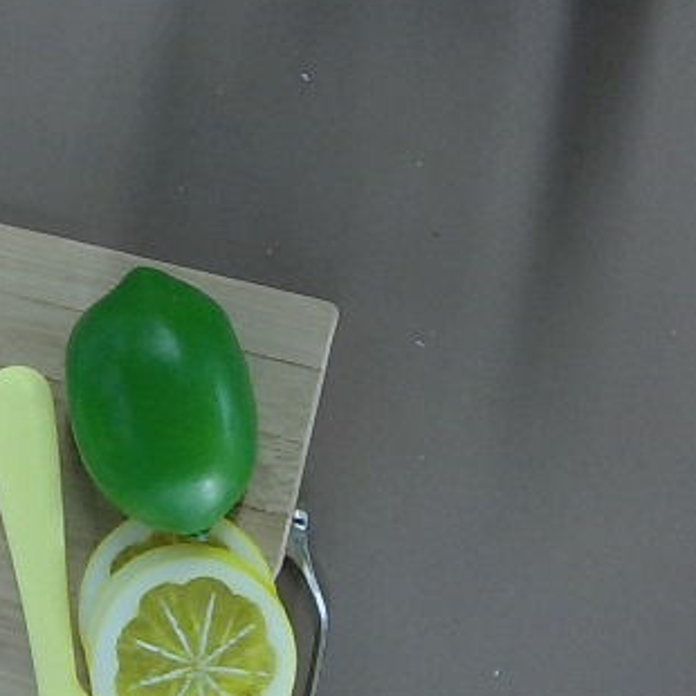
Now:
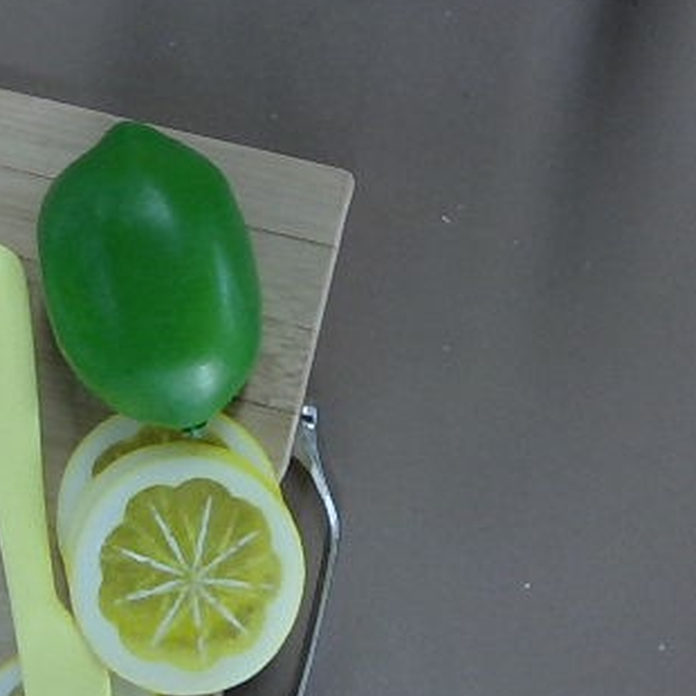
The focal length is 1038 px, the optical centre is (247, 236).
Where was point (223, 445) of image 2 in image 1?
[225, 547]
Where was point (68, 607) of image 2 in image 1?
[89, 692]
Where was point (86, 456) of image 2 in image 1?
[105, 556]
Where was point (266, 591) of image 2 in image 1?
[262, 678]
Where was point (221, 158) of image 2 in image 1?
[222, 293]
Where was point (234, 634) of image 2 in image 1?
out of view
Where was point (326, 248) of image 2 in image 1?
[314, 371]
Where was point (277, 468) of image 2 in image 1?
[272, 566]
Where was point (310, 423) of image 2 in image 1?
[302, 525]
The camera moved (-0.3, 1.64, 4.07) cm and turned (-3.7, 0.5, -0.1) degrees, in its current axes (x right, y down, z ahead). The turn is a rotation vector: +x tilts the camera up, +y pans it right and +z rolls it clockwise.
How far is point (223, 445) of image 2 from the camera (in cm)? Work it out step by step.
Same point in image 1: (225, 547)
Lens distortion: small
Corrected for the turn = (225, 547) rotated by (3.7, -0.5, 0.1) degrees = (216, 475)
Disparity in y = 475 - 445 = 30 px
Pixels from centre = 475 - 236 = 239 px
Depth = (focal length * move down - pixels from centre * move ahead) / disparity = (1038 * 1.64 - 239 * 4.07) / 30 = (1702.32 - 972.73) / 30 = 729.59 / 30 = 24.3 cm
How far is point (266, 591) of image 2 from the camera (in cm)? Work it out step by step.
Same point in image 1: (262, 678)
Lens distortion: small
Corrected for the turn = (262, 678) rotated by (3.7, -0.5, 0.1) degrees = (252, 601)
Disparity in x = 252 - 266 = -14 px
Pixels from centre = 252 - 247 = 5 px
Depth = (focal length * move right - pixels from centre * move ahead) / disparity = (1038 * (-0.3) - 5 * 4.07) / (-14) = (-311.4 - 20.35) / (-14) = -331.75 / (-14) = 23.7 cm
